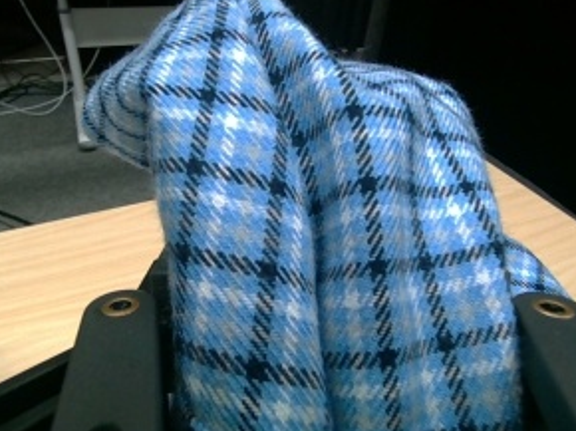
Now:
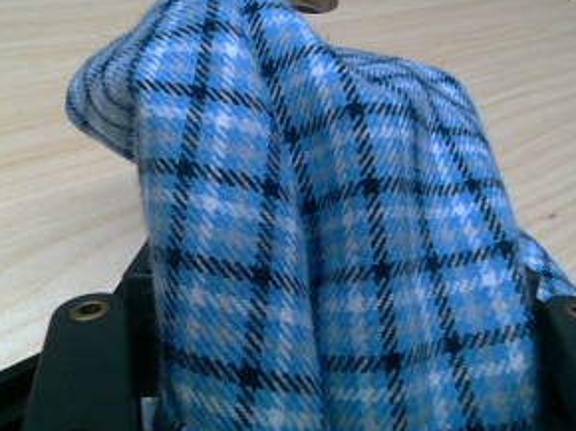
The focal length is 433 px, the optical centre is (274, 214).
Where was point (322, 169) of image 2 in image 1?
moved
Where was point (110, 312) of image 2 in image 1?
on the gripper
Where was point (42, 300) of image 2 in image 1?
out of view
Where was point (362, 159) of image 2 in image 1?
moved
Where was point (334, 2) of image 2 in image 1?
hidden
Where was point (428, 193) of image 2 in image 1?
moved
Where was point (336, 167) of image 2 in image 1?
moved
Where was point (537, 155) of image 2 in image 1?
hidden
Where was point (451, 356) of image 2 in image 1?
moved
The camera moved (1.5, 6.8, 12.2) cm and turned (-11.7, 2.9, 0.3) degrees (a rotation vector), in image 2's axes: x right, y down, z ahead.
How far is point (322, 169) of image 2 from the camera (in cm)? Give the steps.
Match in image 1: it moved, so can't triangulate
Estimated depth ~ 6.2 cm
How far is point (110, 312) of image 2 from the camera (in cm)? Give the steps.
Match in image 1: it moves with the camera, so can't triangulate
Estimated depth ~ 7.4 cm
